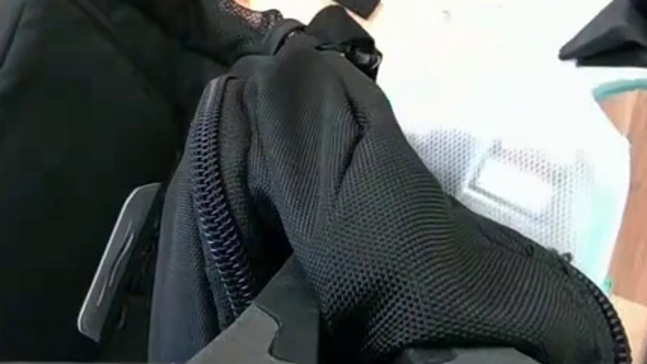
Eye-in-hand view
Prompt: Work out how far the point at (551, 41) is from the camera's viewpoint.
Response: 18.3 inches

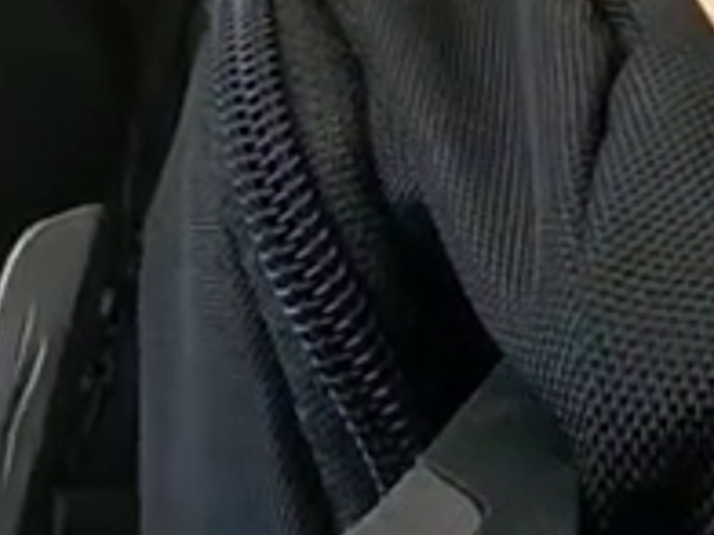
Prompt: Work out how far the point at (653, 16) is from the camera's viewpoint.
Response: 4.1 inches

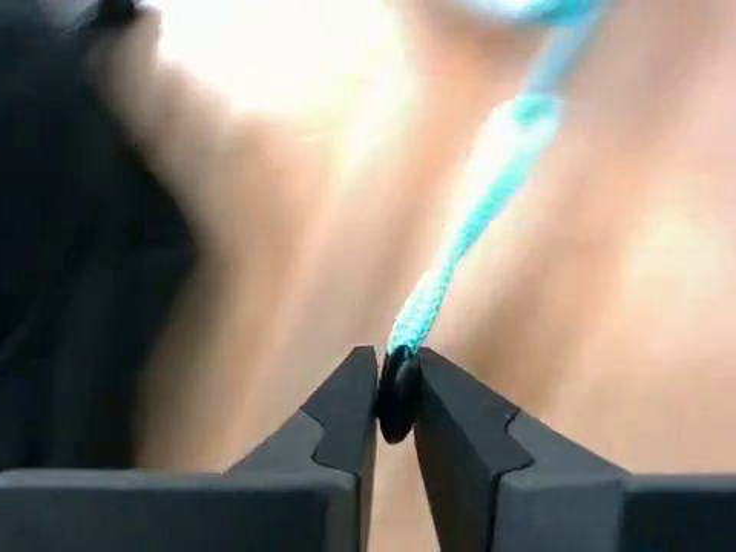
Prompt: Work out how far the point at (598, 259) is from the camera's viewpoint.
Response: 5.6 inches

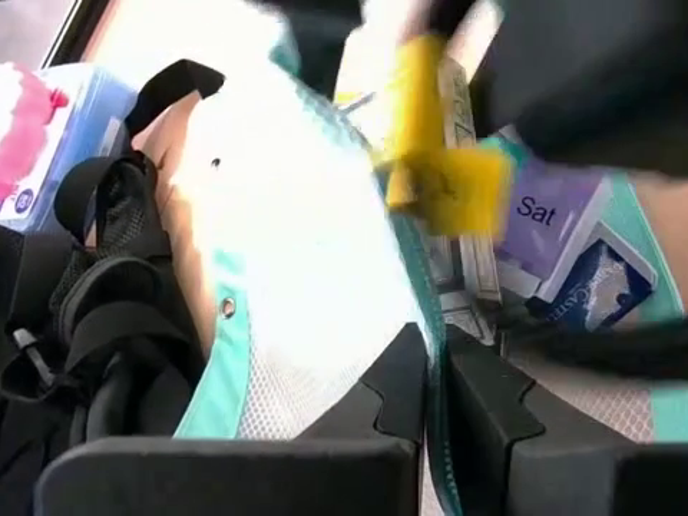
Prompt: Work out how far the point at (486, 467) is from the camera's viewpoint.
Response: 2.5 inches

